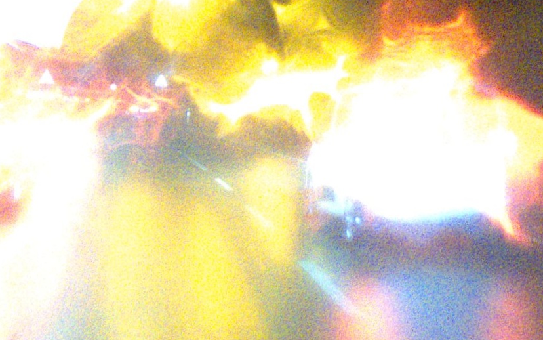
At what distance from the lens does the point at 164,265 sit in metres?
10.4

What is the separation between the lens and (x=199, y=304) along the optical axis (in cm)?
834

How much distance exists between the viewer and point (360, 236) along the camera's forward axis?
11230mm

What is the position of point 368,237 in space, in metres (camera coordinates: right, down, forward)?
(1.00, 0.67, 11.15)

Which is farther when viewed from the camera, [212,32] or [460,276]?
[212,32]

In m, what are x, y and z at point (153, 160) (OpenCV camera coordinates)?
(-8.66, -0.63, 77.02)

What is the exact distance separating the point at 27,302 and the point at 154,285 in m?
1.23

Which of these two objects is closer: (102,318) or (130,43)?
(102,318)

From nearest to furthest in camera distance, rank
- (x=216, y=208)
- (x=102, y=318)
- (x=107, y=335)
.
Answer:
(x=107, y=335) → (x=102, y=318) → (x=216, y=208)

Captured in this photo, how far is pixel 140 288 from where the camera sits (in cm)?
891

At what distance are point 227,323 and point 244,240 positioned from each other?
4.54m

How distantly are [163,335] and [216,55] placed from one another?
7036 cm

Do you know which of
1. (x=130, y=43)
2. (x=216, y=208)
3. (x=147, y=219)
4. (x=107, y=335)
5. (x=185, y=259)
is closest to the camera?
(x=107, y=335)

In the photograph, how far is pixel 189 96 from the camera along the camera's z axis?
77100 millimetres

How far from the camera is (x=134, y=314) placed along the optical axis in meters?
7.92

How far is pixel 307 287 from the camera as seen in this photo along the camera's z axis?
9142 mm

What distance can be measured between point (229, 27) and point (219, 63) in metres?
8.33

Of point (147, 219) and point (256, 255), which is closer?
point (256, 255)

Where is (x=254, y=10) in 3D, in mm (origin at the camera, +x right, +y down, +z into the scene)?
(-997, -9084, 63115)

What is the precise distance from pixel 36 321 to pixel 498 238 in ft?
17.8

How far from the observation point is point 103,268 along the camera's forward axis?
996 centimetres

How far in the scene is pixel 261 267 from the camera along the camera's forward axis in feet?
34.0

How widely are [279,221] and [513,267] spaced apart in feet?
13.3
